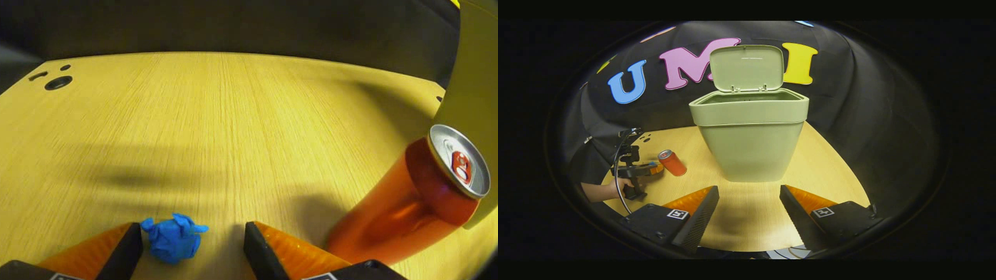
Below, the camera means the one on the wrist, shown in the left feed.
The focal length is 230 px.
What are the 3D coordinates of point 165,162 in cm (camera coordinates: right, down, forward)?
(-7.3, 2.3, 19.0)

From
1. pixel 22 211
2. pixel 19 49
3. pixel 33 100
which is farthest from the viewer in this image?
pixel 19 49

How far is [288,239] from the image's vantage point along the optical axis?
0.12 metres

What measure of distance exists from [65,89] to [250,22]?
333mm

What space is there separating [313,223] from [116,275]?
0.14 m

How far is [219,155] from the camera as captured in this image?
0.21 meters

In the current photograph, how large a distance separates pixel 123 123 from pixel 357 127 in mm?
289

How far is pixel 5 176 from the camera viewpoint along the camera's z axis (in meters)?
0.12

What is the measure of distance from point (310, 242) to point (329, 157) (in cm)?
10.6

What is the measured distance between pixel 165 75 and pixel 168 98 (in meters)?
0.07

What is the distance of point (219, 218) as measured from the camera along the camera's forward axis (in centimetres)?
15.7

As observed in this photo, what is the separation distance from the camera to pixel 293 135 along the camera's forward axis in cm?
24.8

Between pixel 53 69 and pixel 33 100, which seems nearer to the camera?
pixel 33 100

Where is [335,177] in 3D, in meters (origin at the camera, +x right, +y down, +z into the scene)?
(0.086, 0.040, 0.209)

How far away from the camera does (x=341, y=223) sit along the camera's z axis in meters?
0.15

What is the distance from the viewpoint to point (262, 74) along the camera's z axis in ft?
1.18

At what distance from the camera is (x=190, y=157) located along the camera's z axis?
0.20 metres

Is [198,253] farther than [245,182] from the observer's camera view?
No

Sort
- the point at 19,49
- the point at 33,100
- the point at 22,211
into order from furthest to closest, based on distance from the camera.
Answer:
the point at 19,49 → the point at 33,100 → the point at 22,211

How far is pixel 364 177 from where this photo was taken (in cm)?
21.2

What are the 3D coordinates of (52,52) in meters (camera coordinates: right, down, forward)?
(-0.387, -0.205, 0.300)

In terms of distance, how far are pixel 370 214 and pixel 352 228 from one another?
23mm

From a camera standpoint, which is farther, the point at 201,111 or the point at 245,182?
the point at 201,111
